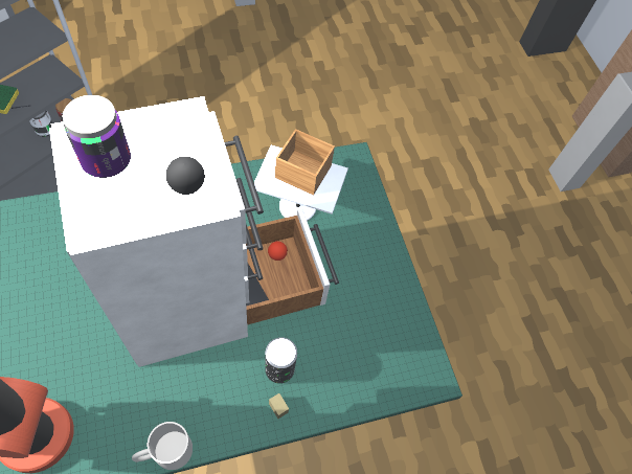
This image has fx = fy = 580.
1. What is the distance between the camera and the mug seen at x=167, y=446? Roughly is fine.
120cm
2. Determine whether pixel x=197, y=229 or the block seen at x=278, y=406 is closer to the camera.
Pixel x=197, y=229
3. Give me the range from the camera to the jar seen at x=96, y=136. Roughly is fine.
81cm
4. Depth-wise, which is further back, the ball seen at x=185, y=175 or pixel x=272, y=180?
Pixel x=272, y=180
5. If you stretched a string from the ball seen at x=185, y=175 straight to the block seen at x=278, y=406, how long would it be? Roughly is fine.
60cm
